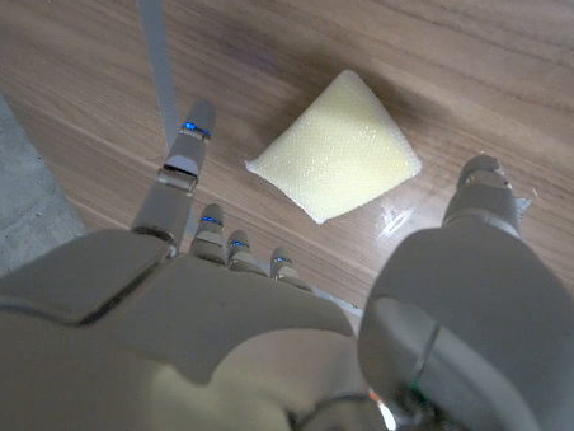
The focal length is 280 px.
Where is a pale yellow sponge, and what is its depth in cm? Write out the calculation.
Pixel: (338, 164)
Edges: (298, 118), (374, 197)
Size in the image = √((374 − 298)² + (197 − 118)²) = 110 px
Actual size ≈ 7.1 cm
Distance = focal length × actual size ÷ size in the image = 280 × 7.1 ÷ 110 = 18.1 cm
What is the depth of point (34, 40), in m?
0.229
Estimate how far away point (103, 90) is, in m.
0.241
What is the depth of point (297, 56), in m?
0.166
